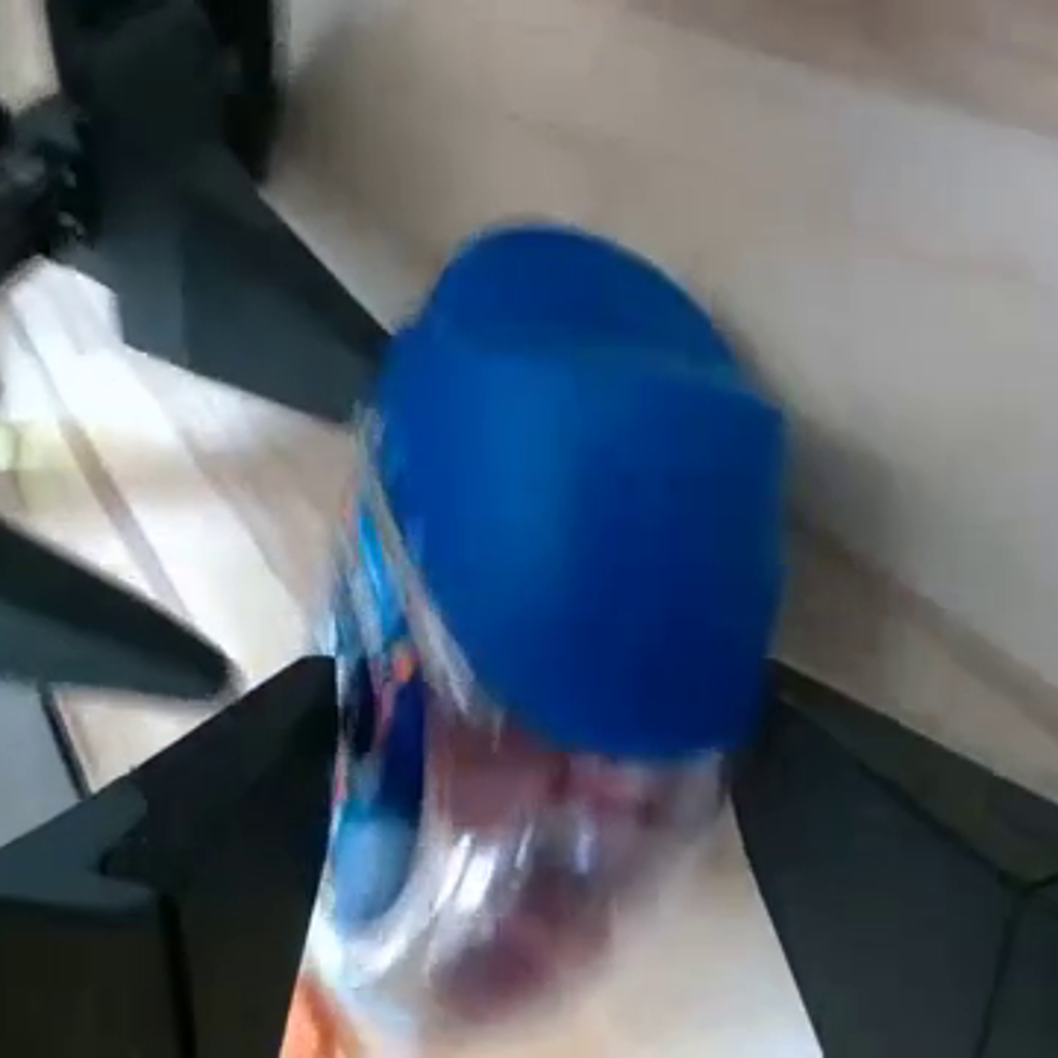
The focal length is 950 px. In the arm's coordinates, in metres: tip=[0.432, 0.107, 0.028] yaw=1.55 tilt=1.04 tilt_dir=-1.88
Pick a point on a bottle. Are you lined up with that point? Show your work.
Bottle: pixel (551, 677)
Going straight down, the gripper lands at: (536, 699)
Error right in the image ~ 0.019 m
Error up in the image ~ 0.009 m
Image right, in the arm's axes = (cos(yaw), sin(yaw)) = (cos(1.55), sin(1.55)) = (0.021, 1.000)
Image up, in the arm's axes = (-sin(yaw), cos(yaw)) = (-1.000, 0.021)
Move = error right * image right + error up * image up = 0.019 * (0.021, 1.000) + 0.009 * (-1.000, 0.021) = (-0.009, 0.019) m
Target = tip + move = (0.432, 0.107) + (-0.009, 0.019) = (0.423, 0.126) m
Distance to move = sqrt((-0.009)**2 + 0.019**2) = 0.021 m
Lined up (within 0.02 m)? 0.021 >= 0.02, so no
